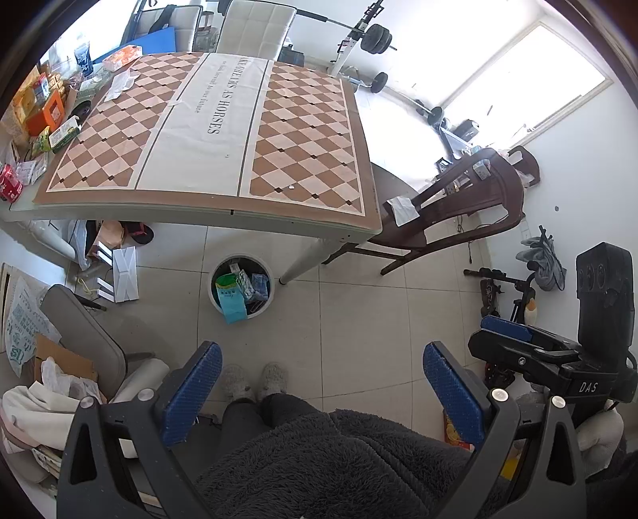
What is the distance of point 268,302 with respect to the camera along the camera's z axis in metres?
0.83

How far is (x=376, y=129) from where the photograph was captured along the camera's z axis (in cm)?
186.7

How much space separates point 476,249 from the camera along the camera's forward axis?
1.89m

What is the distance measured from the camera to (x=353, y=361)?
3.870 ft

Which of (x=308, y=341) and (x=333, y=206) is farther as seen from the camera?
(x=308, y=341)

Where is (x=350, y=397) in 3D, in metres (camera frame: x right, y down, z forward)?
(0.152, 0.635, 1.116)

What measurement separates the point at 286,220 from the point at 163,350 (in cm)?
85.6

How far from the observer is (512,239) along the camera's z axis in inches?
61.81

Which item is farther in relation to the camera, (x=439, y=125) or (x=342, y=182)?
(x=439, y=125)

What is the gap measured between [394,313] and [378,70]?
2502 millimetres

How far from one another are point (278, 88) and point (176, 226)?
814 mm

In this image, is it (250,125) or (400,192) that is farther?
(400,192)

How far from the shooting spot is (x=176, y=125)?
1.313 ft

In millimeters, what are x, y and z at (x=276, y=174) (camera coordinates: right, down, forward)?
(-89, -195, 458)

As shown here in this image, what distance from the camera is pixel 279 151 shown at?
1.564 ft

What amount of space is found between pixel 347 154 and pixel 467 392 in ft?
1.92

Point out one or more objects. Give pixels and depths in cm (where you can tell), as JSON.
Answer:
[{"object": "crumpled white paper", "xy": [120, 84]}, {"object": "round white trash bin", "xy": [242, 288], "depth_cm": 85.4}, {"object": "table", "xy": [223, 132], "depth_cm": 43.9}]

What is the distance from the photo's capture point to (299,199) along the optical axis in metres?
0.46
